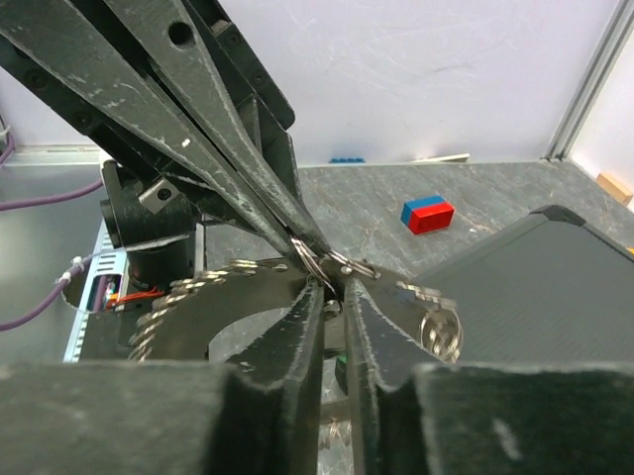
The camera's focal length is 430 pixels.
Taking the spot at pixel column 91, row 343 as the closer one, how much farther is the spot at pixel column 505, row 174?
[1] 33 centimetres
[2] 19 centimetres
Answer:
[1]
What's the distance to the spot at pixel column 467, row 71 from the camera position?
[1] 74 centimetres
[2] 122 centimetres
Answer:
[1]
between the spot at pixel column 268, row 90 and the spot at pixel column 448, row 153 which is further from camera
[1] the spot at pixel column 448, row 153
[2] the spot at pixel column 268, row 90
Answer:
[1]
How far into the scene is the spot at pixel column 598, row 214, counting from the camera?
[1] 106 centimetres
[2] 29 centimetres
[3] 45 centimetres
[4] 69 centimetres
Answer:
[4]
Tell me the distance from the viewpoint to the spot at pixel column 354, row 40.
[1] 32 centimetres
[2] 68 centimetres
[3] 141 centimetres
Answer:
[2]
